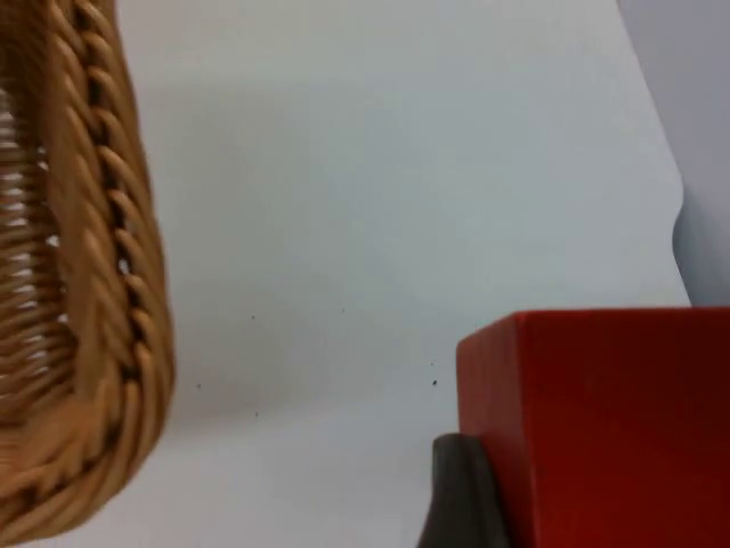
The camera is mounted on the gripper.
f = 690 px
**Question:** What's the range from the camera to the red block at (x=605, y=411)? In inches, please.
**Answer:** roughly 3.5 inches

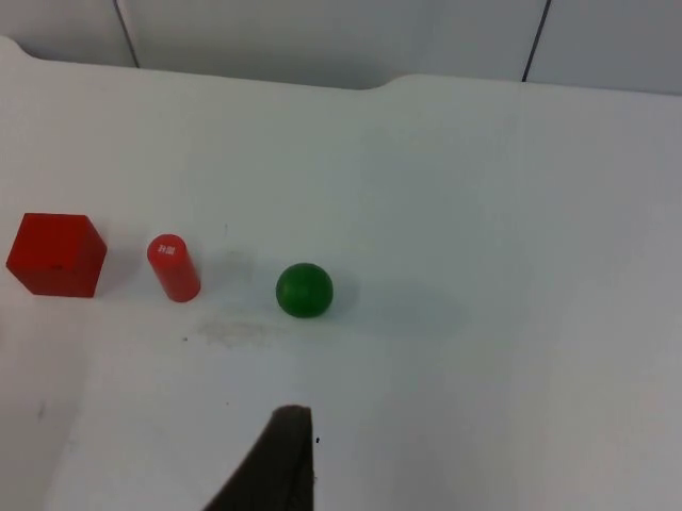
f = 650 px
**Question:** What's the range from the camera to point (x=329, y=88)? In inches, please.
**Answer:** roughly 25.5 inches

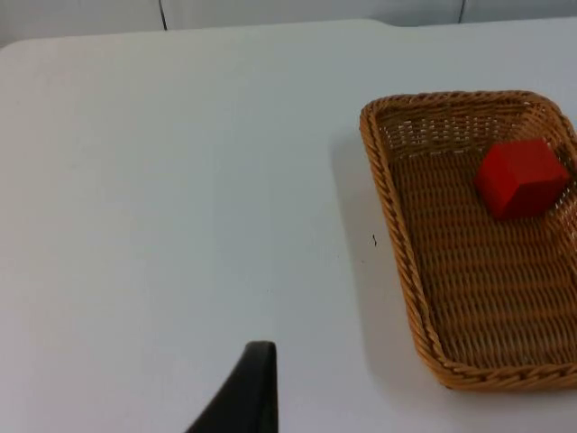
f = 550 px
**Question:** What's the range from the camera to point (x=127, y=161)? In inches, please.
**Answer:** roughly 22.6 inches

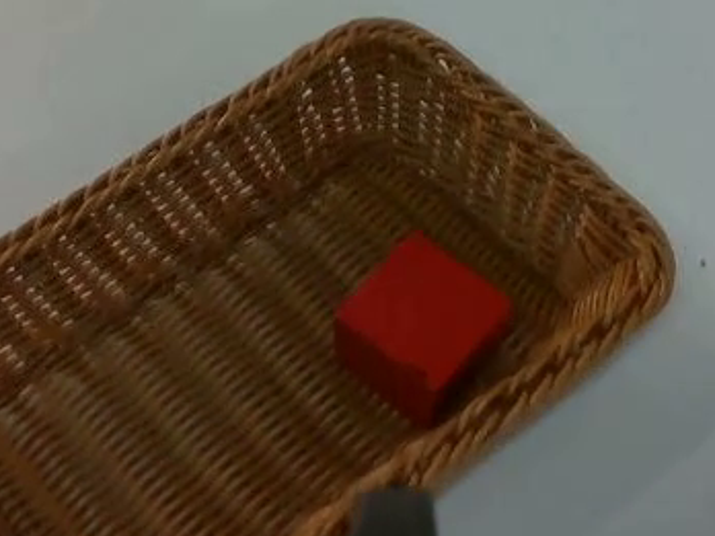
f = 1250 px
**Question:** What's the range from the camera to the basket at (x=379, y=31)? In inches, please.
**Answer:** roughly 21.9 inches

